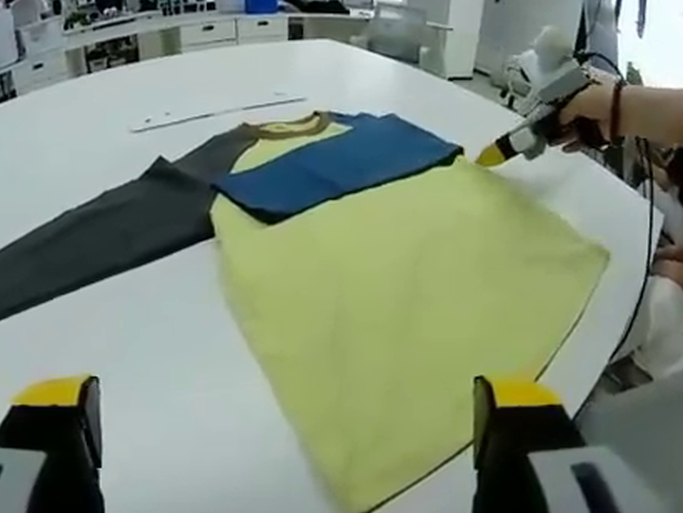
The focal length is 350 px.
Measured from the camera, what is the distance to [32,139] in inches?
16.09

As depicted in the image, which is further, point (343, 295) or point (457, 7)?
point (457, 7)

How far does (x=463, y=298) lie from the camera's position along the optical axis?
0.872ft

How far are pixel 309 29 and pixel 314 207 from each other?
10.818ft

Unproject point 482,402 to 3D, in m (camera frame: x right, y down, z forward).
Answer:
(0.046, 0.046, 0.099)

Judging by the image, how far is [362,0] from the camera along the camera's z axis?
3606mm

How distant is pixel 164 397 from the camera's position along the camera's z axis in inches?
7.01

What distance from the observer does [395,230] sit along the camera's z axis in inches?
12.45

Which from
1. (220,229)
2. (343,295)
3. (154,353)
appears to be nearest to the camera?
(154,353)

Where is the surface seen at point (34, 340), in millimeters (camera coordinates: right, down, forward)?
(-217, 67, 177)

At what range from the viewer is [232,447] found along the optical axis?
6.53 inches

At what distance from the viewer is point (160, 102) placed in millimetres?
532

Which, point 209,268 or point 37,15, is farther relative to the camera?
point 37,15

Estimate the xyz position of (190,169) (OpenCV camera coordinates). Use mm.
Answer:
(-166, -98, 358)

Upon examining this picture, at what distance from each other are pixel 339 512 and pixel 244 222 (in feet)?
0.77

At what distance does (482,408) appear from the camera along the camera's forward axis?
0.10 m

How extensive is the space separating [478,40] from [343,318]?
5317 millimetres

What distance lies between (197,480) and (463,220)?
0.32m

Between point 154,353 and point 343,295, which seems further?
point 343,295

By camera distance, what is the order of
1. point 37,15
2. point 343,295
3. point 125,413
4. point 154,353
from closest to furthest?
point 125,413 < point 154,353 < point 343,295 < point 37,15

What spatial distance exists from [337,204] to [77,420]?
29.1 centimetres

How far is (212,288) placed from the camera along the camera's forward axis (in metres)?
0.24

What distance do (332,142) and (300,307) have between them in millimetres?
253
